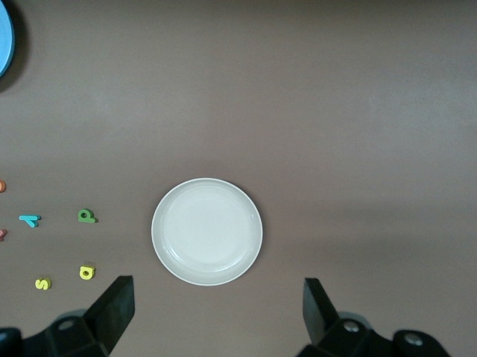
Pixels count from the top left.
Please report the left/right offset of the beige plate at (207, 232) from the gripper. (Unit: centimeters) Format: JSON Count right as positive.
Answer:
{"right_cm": -4.6}
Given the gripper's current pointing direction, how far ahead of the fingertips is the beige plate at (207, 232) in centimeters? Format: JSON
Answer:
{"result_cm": 36.3}
